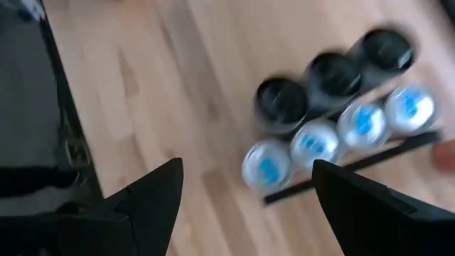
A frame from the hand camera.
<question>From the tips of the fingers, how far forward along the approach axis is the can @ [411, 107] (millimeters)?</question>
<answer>About 137 millimeters.</answer>
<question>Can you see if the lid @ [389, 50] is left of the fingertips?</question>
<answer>No</answer>
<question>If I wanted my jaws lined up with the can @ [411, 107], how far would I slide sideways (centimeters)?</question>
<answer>17.8 centimeters right or so.</answer>
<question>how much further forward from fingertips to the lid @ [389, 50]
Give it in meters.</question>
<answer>0.149 meters more.</answer>
